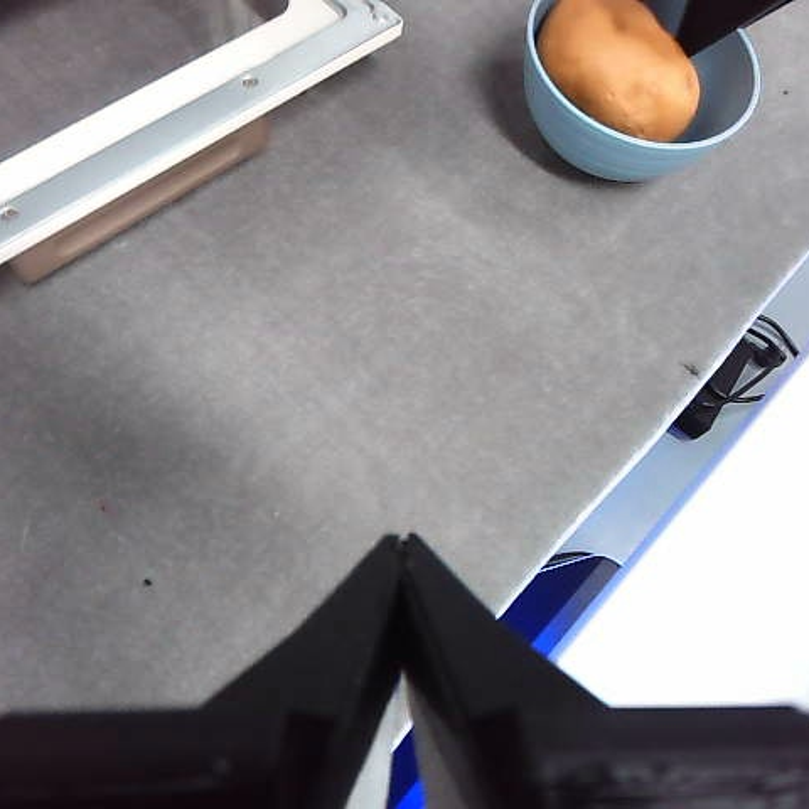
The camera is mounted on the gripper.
pointing at the potato: required horizontal and vertical move
Answer in mm. No need to be exact. Return JSON. Count right and down as positive.
Answer: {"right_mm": 102, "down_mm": -99}
How big is the gap between the gripper tips and the blue bowl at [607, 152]? Answer in mm. No need to be exact. Return JSON.
Answer: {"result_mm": 315}
If the end effector travels 200 mm straight along where it's pointed, does it stop short of the potato? Return JSON.
Answer: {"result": true}
